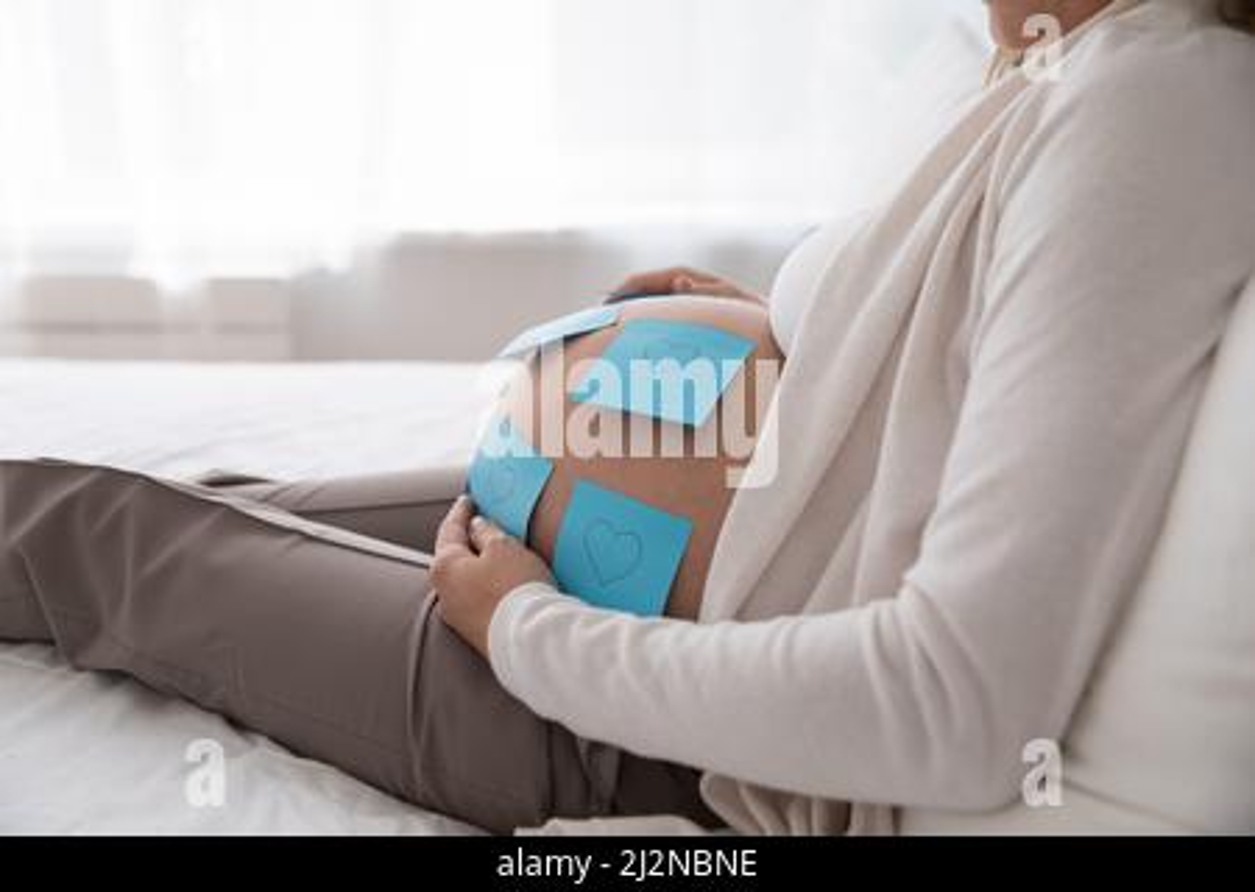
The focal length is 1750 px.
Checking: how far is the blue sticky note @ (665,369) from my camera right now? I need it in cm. Approx. 82.3 cm.
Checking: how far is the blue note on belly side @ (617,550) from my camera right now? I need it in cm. Approx. 78.7 cm.
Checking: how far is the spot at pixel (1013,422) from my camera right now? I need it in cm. Approx. 65.1 cm.
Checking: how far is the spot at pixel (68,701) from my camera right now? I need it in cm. Approx. 84.2 cm.
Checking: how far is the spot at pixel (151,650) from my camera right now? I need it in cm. Approx. 83.2 cm.
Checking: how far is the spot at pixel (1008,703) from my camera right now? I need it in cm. Approx. 65.0 cm.
